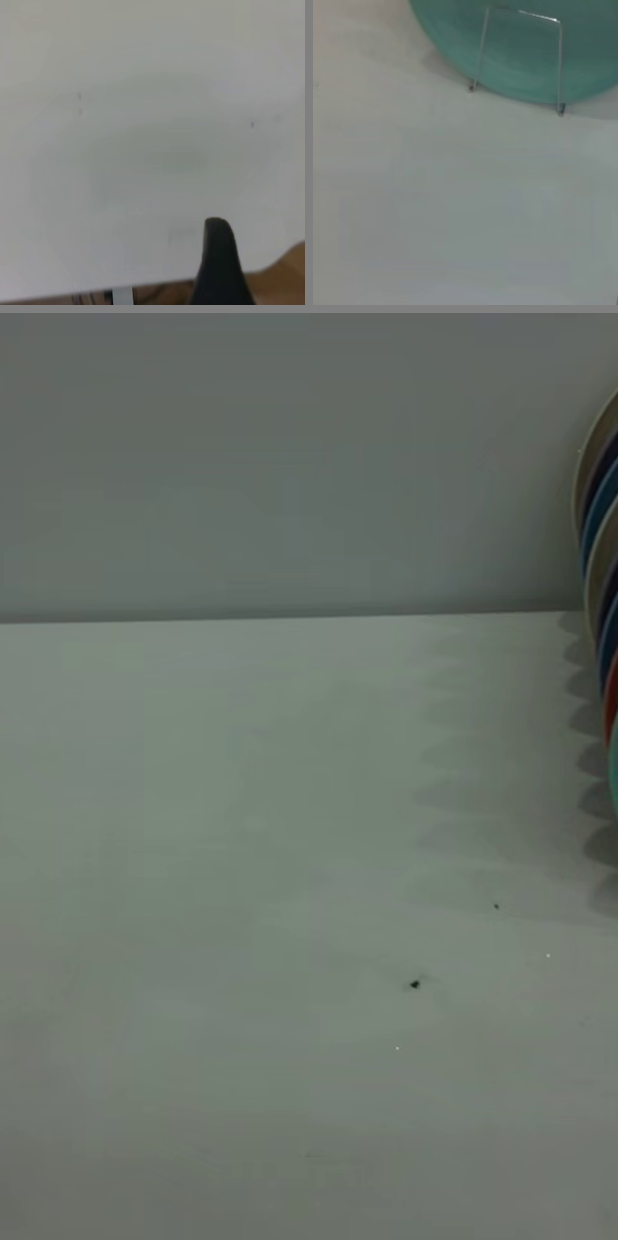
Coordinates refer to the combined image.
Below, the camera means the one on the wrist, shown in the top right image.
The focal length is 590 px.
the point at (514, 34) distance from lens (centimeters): 54.9
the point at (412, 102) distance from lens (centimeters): 54.2
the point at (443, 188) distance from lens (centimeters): 49.3
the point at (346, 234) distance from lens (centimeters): 47.1
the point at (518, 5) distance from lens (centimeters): 53.0
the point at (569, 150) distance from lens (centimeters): 51.3
